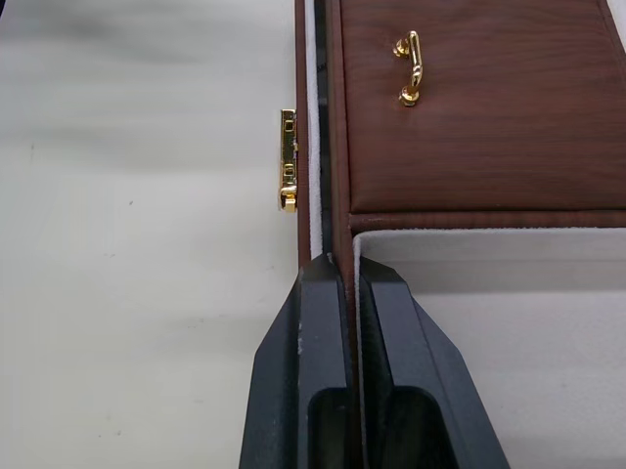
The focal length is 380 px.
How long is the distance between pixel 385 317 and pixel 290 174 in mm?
50

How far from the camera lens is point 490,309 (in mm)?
106

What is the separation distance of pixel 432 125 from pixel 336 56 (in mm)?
33

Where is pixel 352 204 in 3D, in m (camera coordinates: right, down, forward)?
(0.010, -0.007, 0.088)

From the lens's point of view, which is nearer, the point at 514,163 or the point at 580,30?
the point at 514,163

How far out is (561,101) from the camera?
0.332 ft

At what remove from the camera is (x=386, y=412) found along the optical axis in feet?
0.202

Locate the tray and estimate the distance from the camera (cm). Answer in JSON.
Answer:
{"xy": [469, 117], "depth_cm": 9.8}

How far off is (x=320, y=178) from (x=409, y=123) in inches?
1.06

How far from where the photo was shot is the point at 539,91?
10.3 cm

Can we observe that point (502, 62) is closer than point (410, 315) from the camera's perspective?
No

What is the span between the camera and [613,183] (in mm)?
91

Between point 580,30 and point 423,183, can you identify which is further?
point 580,30

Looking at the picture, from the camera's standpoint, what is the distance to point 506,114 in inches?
3.87

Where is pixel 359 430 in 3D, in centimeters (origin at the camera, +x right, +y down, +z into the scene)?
(0.9, 3.5, 6.9)

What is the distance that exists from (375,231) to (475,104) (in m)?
0.046

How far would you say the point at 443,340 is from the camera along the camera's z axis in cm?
6.6

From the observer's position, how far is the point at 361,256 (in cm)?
8.9
